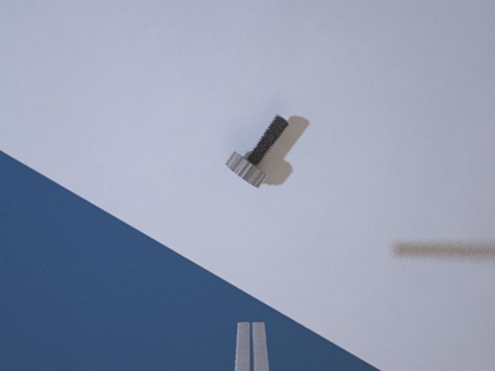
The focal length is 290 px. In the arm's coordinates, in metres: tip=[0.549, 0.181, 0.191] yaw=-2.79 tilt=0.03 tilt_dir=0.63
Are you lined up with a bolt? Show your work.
Bolt: pixel (259, 151)
Where the gripper would land: (253, 244)
Gap right in the picture ~ 0.005 m
Gap up in the picture ~ 0.069 m
Picture right, in the arm's axes = (cos(yaw), sin(yaw)) = (cos(-2.79), sin(-2.79)) = (-0.939, -0.344)
Picture up, in the arm's axes = (-sin(yaw), cos(yaw)) = (0.344, -0.939)
Move = gap right * picture right + gap up * picture up = 0.005 * (-0.939, -0.344) + 0.069 * (0.344, -0.939) = (0.019, -0.067) m
Goal = tip + move = (0.549, 0.181) + (0.019, -0.067) = (0.568, 0.114) m
Length of the move = sqrt(0.019**2 + (-0.067)**2) = 0.070 m
Lined up (within 0.02 m)? 0.070 >= 0.02, so no
